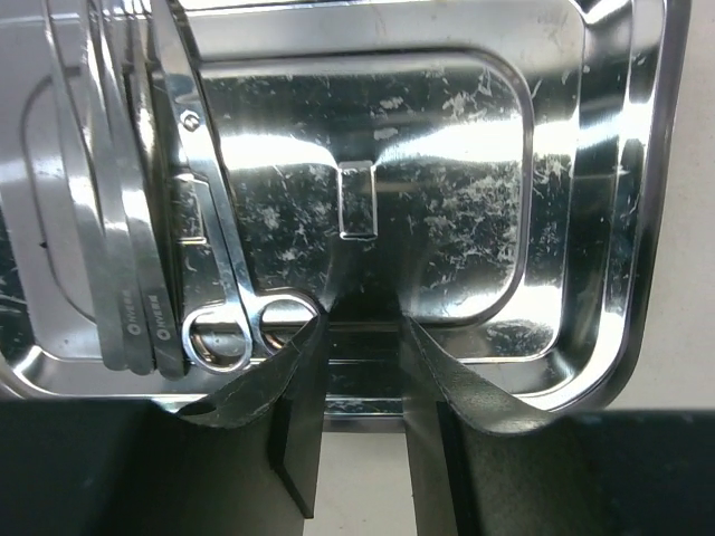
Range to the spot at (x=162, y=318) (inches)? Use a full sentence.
The distance between the lens and the spot at (x=162, y=318) is 6.3 in.

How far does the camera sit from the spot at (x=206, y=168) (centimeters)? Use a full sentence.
The spot at (x=206, y=168) lies at roughly 14.6 cm from the camera.

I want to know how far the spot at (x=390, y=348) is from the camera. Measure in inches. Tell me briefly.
The spot at (x=390, y=348) is at a depth of 6.3 in.

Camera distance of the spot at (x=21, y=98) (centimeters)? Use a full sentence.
The distance from the camera to the spot at (x=21, y=98) is 14.5 cm.

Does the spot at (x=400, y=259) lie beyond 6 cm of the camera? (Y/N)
Y

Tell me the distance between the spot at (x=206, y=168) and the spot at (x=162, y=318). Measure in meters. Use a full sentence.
A straight line from the spot at (x=206, y=168) to the spot at (x=162, y=318) would be 0.057 m long.

